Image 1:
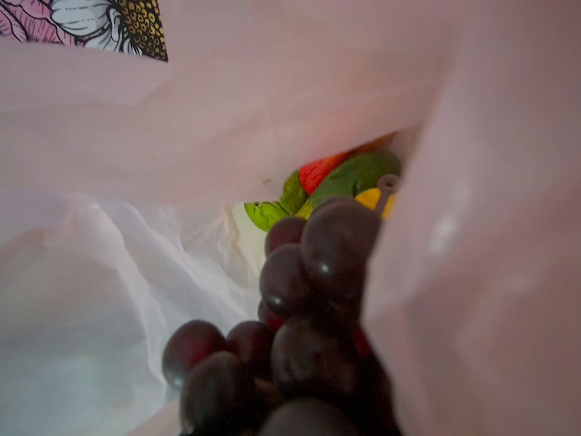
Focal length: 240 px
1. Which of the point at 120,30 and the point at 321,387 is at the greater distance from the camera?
That's the point at 120,30.
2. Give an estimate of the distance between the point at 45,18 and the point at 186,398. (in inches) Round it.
My estimate is 17 inches.
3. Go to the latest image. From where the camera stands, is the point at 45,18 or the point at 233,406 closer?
Looks like the point at 233,406.
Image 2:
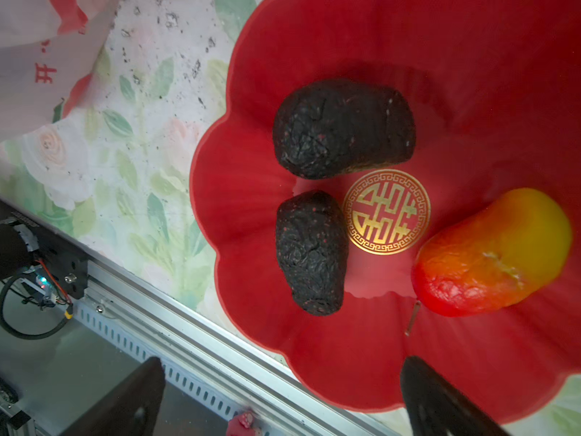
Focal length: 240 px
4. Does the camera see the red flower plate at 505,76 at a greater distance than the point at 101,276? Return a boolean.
False
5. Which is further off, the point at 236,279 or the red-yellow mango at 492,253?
The point at 236,279.
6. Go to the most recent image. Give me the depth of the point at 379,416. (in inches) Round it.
Roughly 9 inches.
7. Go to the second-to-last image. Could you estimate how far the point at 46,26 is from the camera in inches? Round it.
About 11 inches from the camera.
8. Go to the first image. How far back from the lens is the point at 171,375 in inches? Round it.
Looks like 3 inches.
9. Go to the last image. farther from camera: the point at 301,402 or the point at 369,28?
Looks like the point at 301,402.
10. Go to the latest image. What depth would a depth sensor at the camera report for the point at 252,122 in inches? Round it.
I'd estimate 6 inches.
